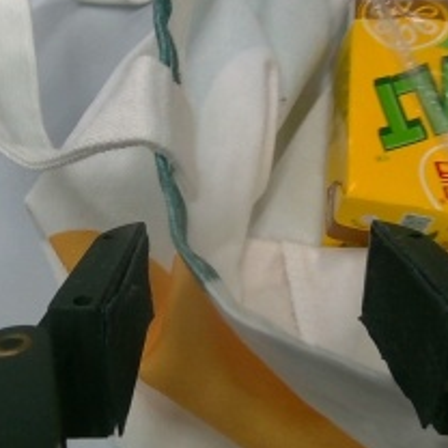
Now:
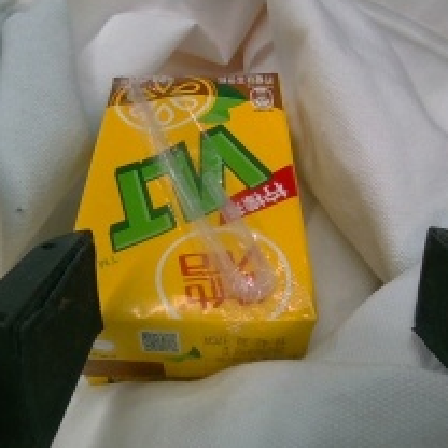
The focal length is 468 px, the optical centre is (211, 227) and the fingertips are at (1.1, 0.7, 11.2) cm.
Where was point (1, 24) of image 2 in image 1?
out of view
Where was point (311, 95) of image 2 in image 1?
out of view
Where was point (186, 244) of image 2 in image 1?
[438, 153]
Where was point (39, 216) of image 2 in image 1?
[290, 107]
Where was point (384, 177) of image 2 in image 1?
out of view
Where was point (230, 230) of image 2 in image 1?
out of view
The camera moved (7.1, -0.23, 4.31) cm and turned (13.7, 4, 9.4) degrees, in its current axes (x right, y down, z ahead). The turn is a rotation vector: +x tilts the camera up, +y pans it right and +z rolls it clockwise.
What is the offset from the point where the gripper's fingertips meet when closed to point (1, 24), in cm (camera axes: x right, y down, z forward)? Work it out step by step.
Match in image 1: out of view, so can't triangulate
Depth: about 17.3 cm
Right of the camera = (x - centre x) * depth / focal length = (1 - 211) * 17.3 / 468 = -7.8 cm
Down from the camera = (y - centre y) * depth / focal length = (24 - 227) * 17.3 / 468 = -7.5 cm
From the fingertips = (right, down, depth) - fingertips = (-7.8, -7.5, 17.3) - (1.1, 0.7, 11.2) = (-8.9, -8.2, 6.1) cm
If I closed now, would that point be between the fingertips? no
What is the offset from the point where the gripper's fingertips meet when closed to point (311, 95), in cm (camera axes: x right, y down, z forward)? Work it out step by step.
Match in image 1: out of view, so can't triangulate
Depth: about 15.1 cm
Right of the camera = (x - centre x) * depth / focal length = (311 - 211) * 15.1 / 468 = 3.2 cm
Down from the camera = (y - centre y) * depth / focal length = (95 - 227) * 15.1 / 468 = -4.3 cm
From the fingertips = (right, down, depth) - fingertips = (3.2, -4.3, 15.1) - (1.1, 0.7, 11.2) = (2.1, -5.0, 3.9) cm
If I closed now, would that point be between the fingertips? no
